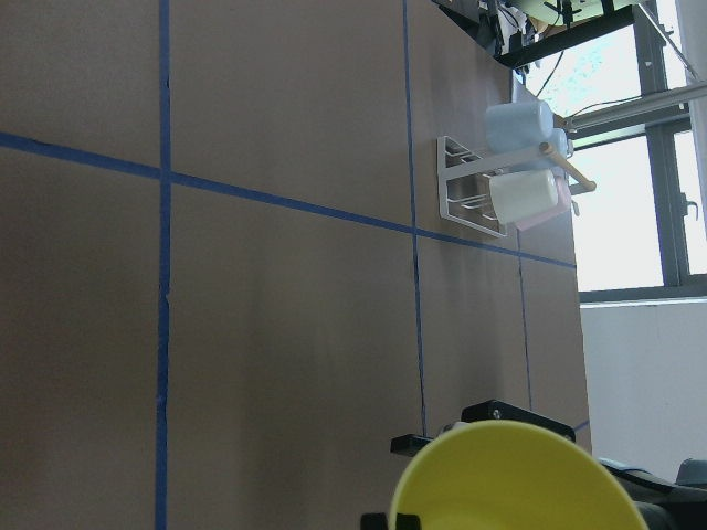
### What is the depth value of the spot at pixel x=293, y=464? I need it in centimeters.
Its depth is about 51.5 cm.

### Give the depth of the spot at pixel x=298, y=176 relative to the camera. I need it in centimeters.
56.2 cm.

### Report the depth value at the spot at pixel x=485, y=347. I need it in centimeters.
Close to 88.2 cm.

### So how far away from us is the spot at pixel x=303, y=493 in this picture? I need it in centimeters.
Depth: 52.0 cm.

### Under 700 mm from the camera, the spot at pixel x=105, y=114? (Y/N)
Y.

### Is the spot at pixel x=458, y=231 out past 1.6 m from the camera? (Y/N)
N.

